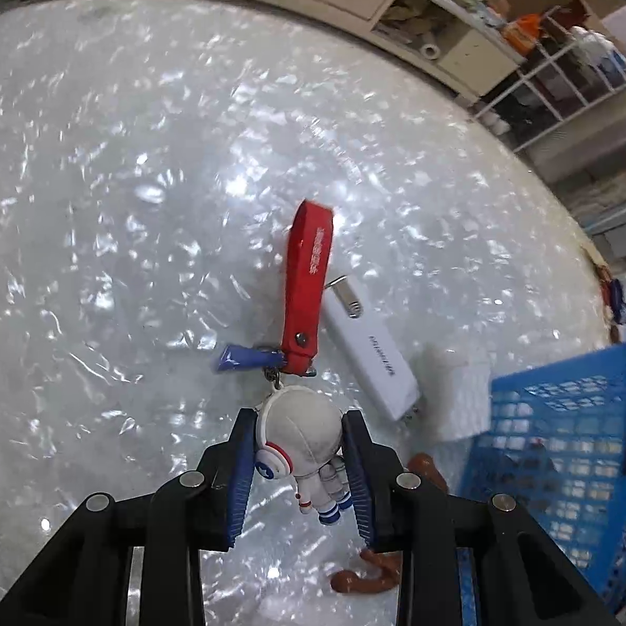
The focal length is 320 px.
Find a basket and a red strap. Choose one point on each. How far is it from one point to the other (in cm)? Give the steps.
Basket: at (572, 444), depth: about 13.1 cm
Red strap: at (310, 240), depth: about 15.0 cm
Offset in the image plane: about 18.8 cm
Depth offset = 15.0 - 13.1 = 1.9 cm
Straight-line distance = sqrt(offset in the image plane^2 + depth offset^2) = sqrt(18.8^2 + 1.9^2) = 18.9 cm
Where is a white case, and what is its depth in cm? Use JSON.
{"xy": [383, 373], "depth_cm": 18.6}
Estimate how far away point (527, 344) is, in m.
0.272
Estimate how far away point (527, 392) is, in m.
0.188
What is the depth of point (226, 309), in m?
0.174
